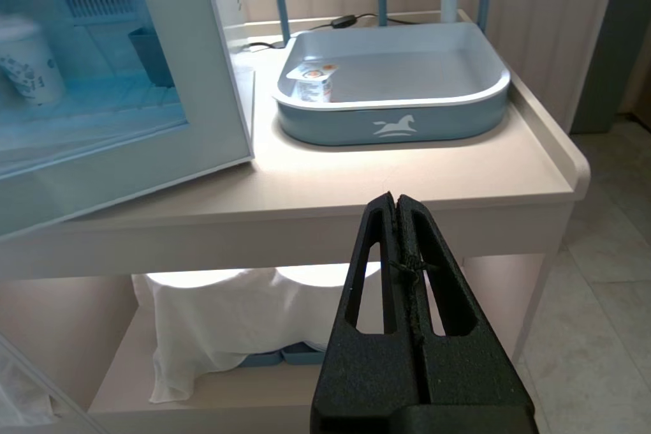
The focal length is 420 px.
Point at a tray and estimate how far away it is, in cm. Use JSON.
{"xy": [420, 78], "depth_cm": 72.0}
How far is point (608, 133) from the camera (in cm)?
208.0
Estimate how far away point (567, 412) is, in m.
1.163
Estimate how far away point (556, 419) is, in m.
1.152
